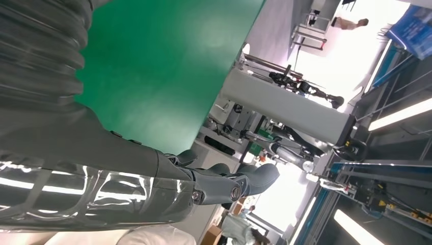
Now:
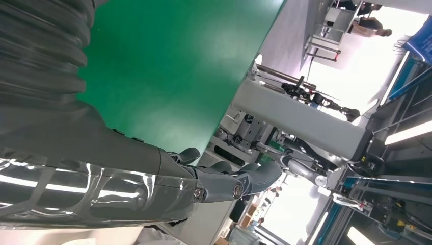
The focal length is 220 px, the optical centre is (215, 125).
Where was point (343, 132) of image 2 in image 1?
[329, 119]
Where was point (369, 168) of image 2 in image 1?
[352, 152]
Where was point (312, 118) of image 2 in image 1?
[299, 106]
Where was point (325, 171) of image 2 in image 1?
[312, 157]
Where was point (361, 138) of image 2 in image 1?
[345, 123]
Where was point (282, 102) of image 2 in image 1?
[270, 91]
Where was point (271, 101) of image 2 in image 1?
[259, 90]
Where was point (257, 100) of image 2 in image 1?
[245, 90]
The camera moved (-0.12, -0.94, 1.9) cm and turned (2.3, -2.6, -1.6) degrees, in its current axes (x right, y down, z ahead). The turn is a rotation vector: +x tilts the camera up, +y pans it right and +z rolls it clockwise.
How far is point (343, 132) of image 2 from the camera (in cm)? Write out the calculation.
In image 1: (329, 119)
Lens distortion: small
With the camera's turn undone = (329, 119) rotated by (-2.3, 2.6, 1.6) degrees = (342, 131)
Disparity in x = 342 − 343 = -1 px, too small to triangulate
Depth ≈ 132.7 cm
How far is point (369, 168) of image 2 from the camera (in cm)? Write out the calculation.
In image 1: (352, 152)
Lens distortion: small
With the camera's turn undone = (352, 152) rotated by (-2.3, 2.6, 1.6) degrees = (366, 166)
Disparity in x = 366 − 369 = -3 px, too small to triangulate
Depth ≈ 155.0 cm
